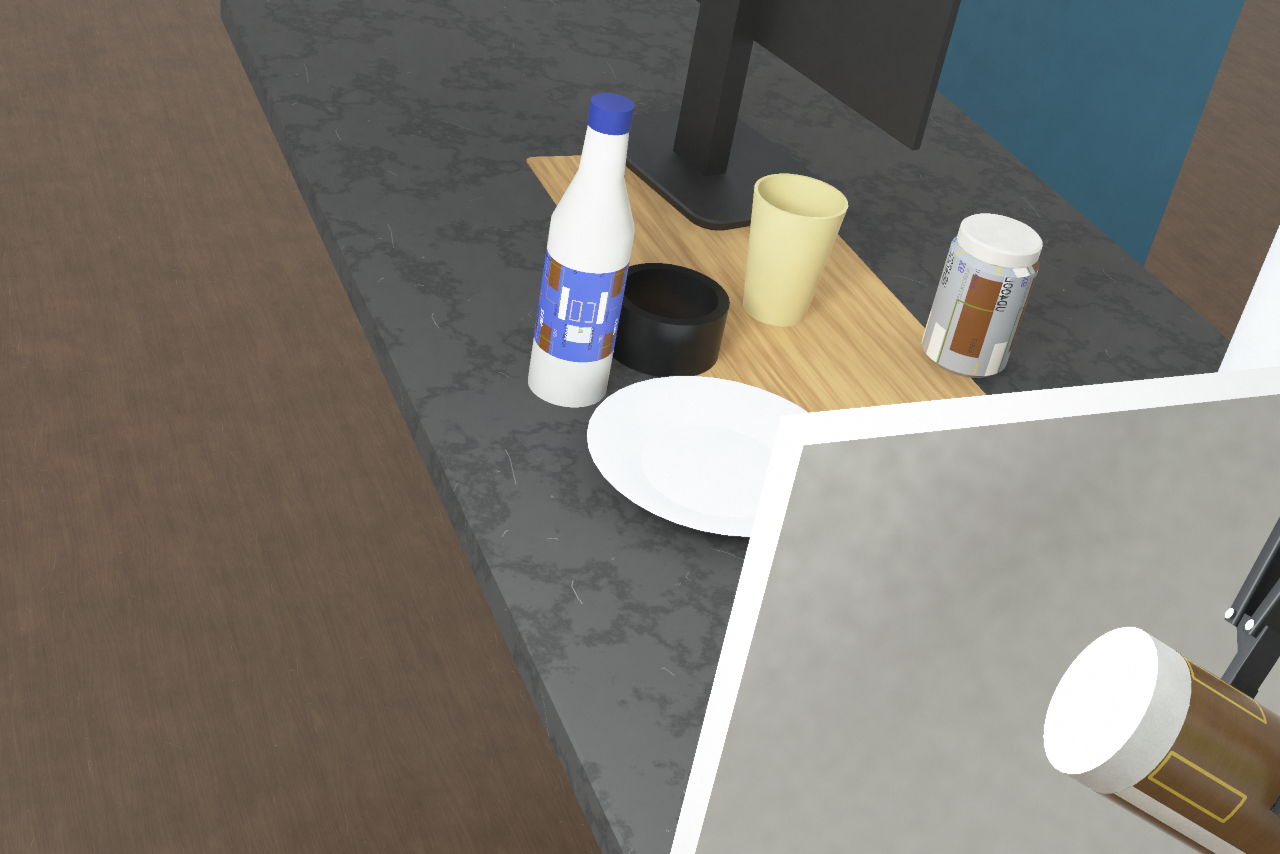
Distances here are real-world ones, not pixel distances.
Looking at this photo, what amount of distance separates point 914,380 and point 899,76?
0.25 metres

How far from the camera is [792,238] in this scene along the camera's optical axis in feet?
4.30

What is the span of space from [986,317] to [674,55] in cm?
64.7

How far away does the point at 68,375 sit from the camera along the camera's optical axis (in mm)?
2472

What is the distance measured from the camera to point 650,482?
3.781ft

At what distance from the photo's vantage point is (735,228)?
4.917ft

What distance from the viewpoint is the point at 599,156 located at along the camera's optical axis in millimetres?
1122

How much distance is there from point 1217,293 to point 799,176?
2216 millimetres

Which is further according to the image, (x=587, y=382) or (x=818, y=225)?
(x=818, y=225)

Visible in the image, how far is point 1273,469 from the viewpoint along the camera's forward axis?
2.502 feet

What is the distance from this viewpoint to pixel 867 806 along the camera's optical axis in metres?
0.80

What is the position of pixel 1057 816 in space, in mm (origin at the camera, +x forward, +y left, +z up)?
(875, -222, -207)

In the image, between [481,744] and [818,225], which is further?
[481,744]

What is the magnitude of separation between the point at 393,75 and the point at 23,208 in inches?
56.94

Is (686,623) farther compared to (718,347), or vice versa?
(718,347)

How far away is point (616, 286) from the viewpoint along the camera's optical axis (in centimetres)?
117.3

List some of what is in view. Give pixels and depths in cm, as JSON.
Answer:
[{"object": "monitor", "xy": [818, 42], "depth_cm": 142.1}]

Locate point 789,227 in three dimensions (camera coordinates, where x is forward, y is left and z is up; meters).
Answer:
(1.305, -0.118, 0.158)
